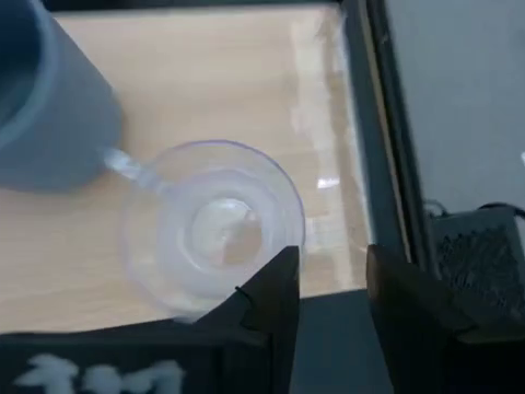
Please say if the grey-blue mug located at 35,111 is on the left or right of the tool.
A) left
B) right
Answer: A) left
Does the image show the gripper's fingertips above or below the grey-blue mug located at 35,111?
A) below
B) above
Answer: A) below
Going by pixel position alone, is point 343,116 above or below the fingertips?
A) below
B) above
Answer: B) above
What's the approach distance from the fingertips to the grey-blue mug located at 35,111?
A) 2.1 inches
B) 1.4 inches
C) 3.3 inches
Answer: B) 1.4 inches
